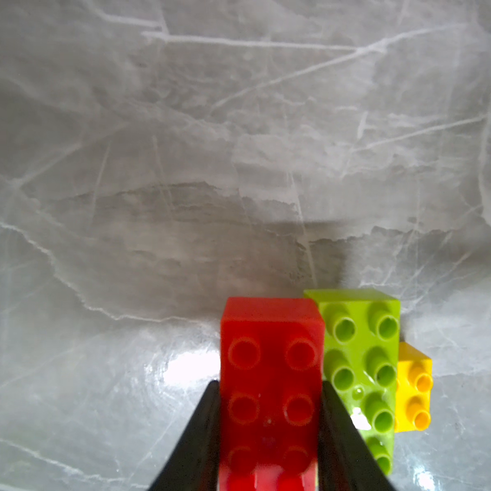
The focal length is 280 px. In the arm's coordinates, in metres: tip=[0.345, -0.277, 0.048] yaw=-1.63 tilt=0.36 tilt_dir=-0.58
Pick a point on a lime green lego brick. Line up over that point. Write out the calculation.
Lime green lego brick: at (361, 314)
Spot straight below the gripper: (268, 398)
Offset right in the picture ≈ 0.038 m
Offset up in the picture ≈ 0.022 m
Picture right, in the arm's axes = (cos(yaw), sin(yaw)) = (cos(-1.63), sin(-1.63)) = (-0.059, -0.998)
Picture up, in the arm's axes = (-sin(yaw), cos(yaw)) = (0.998, -0.059)
Move = offset right × picture right + offset up × picture up = 0.038 × (-0.059, -0.998) + 0.022 × (0.998, -0.059) = (0.020, -0.039) m
Target = tip + move = (0.345, -0.277) + (0.020, -0.039) = (0.365, -0.316) m
Distance to move = √(0.020² + (-0.039)²) = 0.044 m
Lined up already (within 0.02 m)? 0.044 ≥ 0.02, so no
